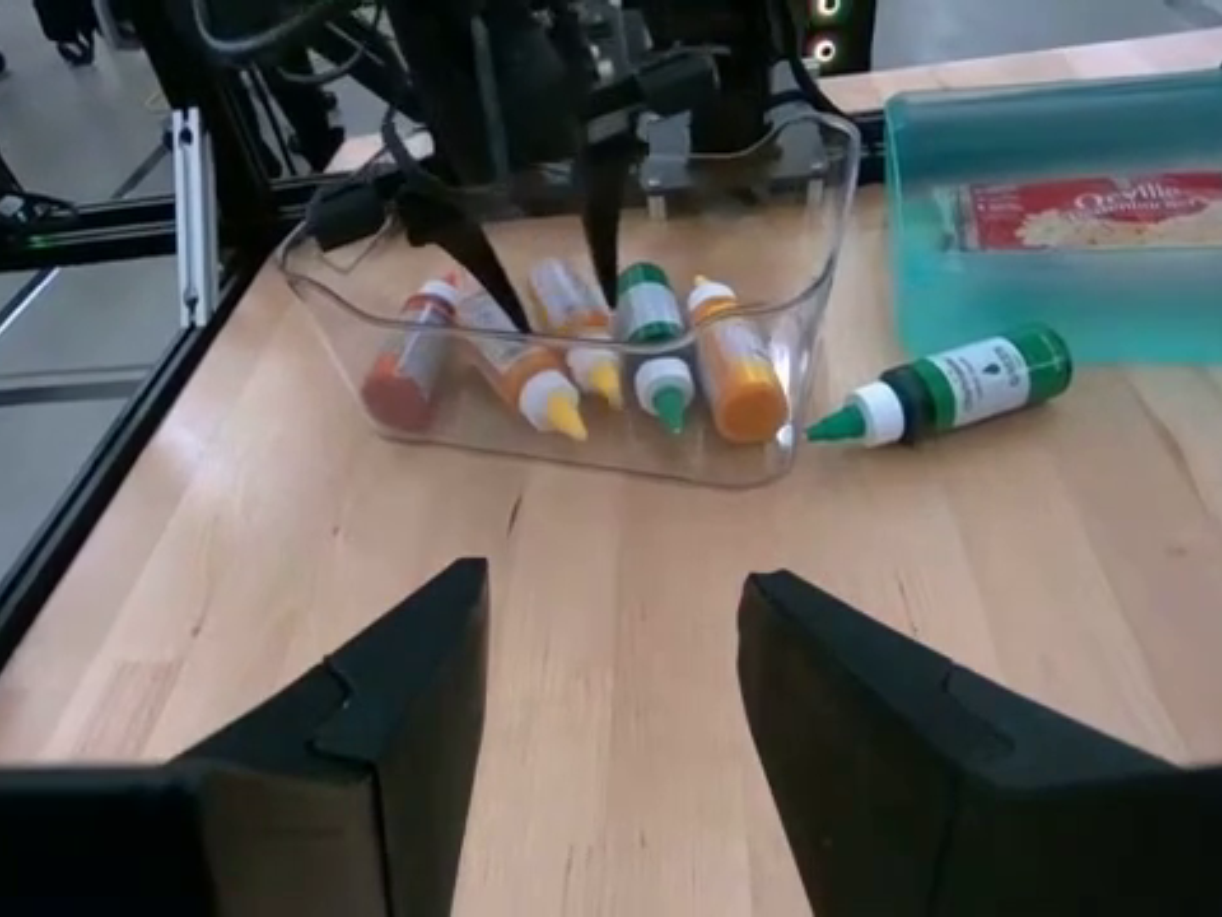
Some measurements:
distance from camera to the green-capped bottle?
around 362 millimetres
Whats the length of the green-capped bottle
around 122 millimetres
would the green-capped bottle be more than 20 millimetres across
yes
